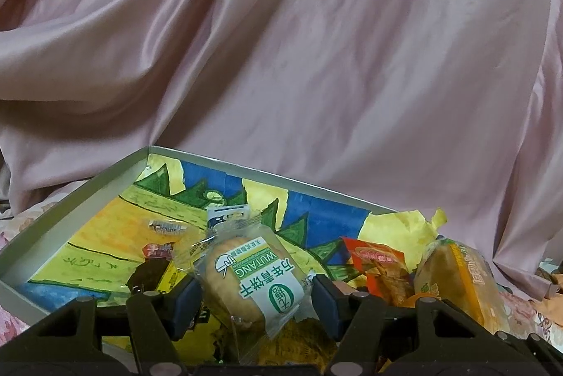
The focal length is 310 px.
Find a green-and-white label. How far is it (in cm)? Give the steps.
Location: (268, 281)
Edges: (238, 246), (290, 310)
Apparent span = √((290 - 238)² + (310 - 246)²) = 82 px
Physical span ≈ 3.8 cm
Depth = focal length × physical span / apparent span = 310 × 3.8 / 82 = 14.4 cm
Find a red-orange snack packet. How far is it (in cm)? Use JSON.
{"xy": [382, 266], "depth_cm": 25.6}
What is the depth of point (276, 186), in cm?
35.0
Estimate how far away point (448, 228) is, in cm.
45.9
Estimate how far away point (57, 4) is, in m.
0.268
